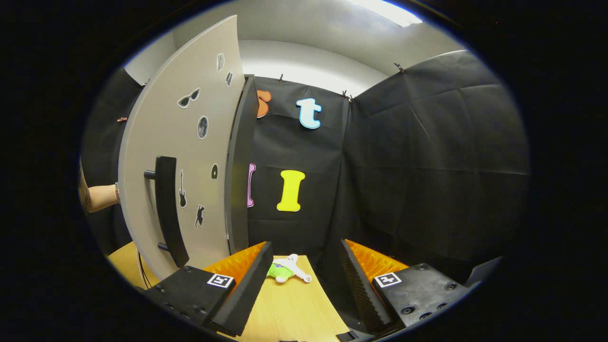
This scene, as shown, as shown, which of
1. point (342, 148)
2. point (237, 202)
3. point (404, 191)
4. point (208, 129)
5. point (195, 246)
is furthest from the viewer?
point (342, 148)

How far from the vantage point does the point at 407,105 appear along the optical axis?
1.786 ft

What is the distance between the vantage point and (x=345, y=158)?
1043 mm

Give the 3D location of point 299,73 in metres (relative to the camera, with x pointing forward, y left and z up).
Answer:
(0.989, 0.048, 0.935)

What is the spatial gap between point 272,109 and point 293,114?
0.474 feet

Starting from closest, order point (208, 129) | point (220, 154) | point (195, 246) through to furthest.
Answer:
point (195, 246), point (208, 129), point (220, 154)

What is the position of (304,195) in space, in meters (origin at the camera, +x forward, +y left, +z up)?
(0.999, 0.004, -0.158)

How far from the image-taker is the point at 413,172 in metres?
0.53

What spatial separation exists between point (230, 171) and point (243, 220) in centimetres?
30.2

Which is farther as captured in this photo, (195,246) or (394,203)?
(394,203)

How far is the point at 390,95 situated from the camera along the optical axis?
25.40 inches

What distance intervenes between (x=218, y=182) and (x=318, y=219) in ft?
2.79

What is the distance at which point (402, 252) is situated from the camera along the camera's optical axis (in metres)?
0.48

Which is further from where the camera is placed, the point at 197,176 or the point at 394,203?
the point at 394,203

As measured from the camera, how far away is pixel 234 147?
39.2cm

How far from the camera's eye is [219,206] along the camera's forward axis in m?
0.34

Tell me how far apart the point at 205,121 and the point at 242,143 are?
0.26 meters

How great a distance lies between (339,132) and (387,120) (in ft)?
1.37

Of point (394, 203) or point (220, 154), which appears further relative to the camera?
point (394, 203)

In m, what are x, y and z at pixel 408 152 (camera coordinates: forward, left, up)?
(0.555, -0.459, 0.114)

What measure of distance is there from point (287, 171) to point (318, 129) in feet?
1.29

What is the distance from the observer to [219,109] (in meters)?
0.26

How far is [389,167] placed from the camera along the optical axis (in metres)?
0.67
